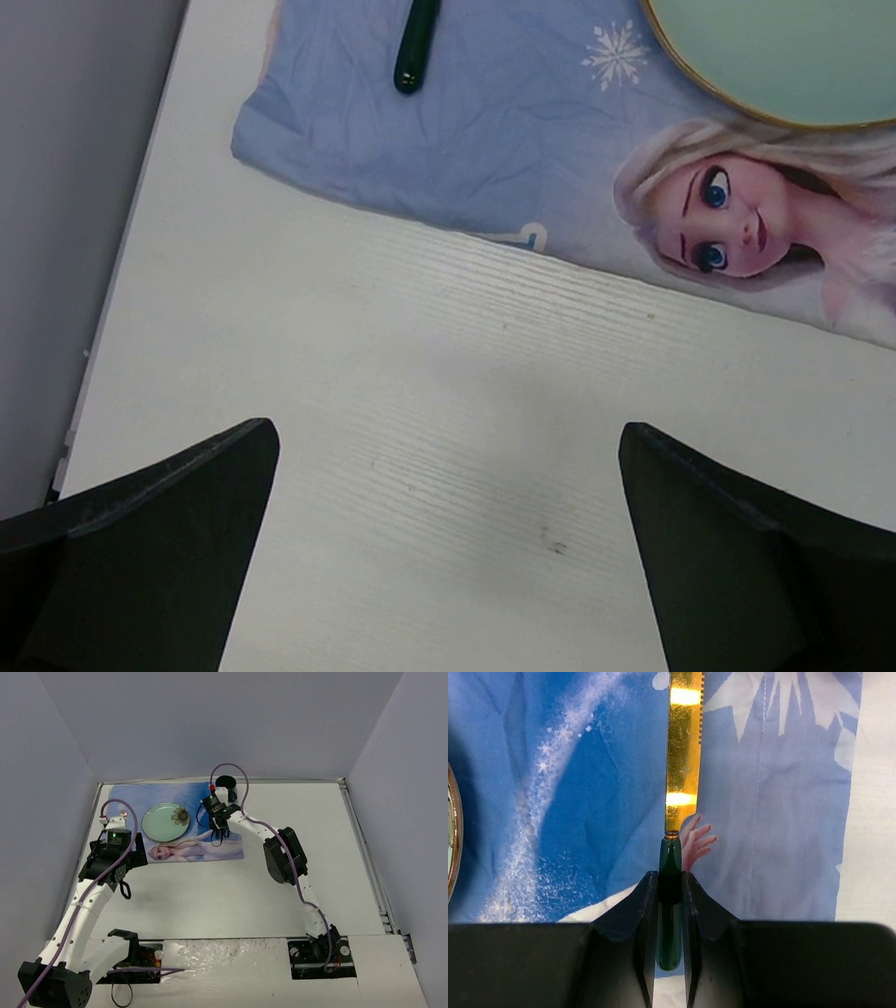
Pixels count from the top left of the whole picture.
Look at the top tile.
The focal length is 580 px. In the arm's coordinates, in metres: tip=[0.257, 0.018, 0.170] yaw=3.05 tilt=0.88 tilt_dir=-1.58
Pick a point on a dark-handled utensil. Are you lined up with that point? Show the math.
Dark-handled utensil: pixel (417, 44)
Spot straight below the gripper: (489, 397)
Gap right in the picture ≈ -0.037 m
Gap up in the picture ≈ 0.181 m
Picture right, in the arm's axes = (cos(yaw), sin(yaw)) = (cos(3.05), sin(3.05)) = (-0.996, 0.091)
Picture up, in the arm's axes = (-sin(yaw), cos(yaw)) = (-0.091, -0.996)
Move = gap right · picture right + gap up · picture up = -0.037 · (-0.996, 0.091) + 0.181 · (-0.091, -0.996) = (0.020, -0.184) m
Goal = tip + move = (0.257, 0.018) + (0.020, -0.184) = (0.277, -0.166) m
Distance to move = √(0.020² + (-0.184)²) = 0.185 m
Lined up (within 0.02 m)? 0.185 ≥ 0.02, so no
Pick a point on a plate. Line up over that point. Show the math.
Plate: pixel (802, 60)
Spot straight below the gripper: (489, 397)
Gap right in the picture ≈ 0.151 m
Gap up in the picture ≈ 0.166 m
Picture right, in the arm's axes = (cos(yaw), sin(yaw)) = (cos(3.05), sin(3.05)) = (-0.996, 0.091)
Picture up, in the arm's axes = (-sin(yaw), cos(yaw)) = (-0.091, -0.996)
Move = gap right · picture right + gap up · picture up = 0.151 · (-0.996, 0.091) + 0.166 · (-0.091, -0.996) = (-0.166, -0.152) m
Goal = tip + move = (0.257, 0.018) + (-0.166, -0.152) = (0.091, -0.134) m
Distance to move = √((-0.166)² + (-0.152)²) = 0.225 m
Lined up before moving (within 0.02 m)? 0.225 ≥ 0.02, so no
